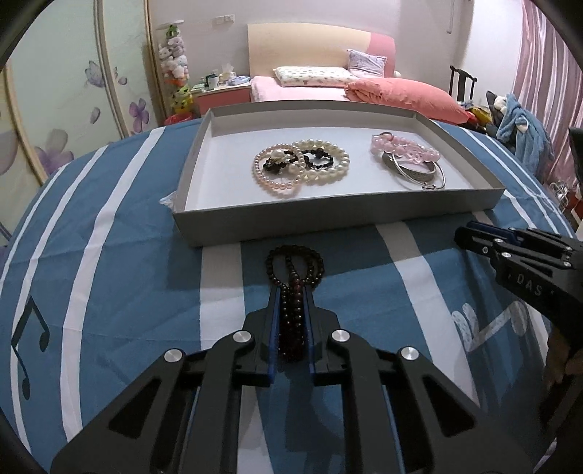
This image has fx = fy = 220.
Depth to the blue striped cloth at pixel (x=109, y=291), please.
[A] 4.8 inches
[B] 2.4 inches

[A]

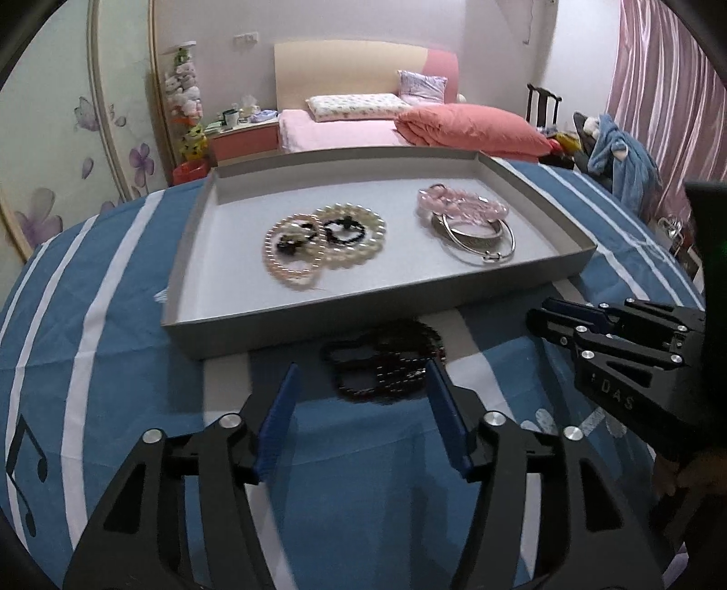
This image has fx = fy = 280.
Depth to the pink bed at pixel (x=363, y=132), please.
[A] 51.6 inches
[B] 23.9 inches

[A]

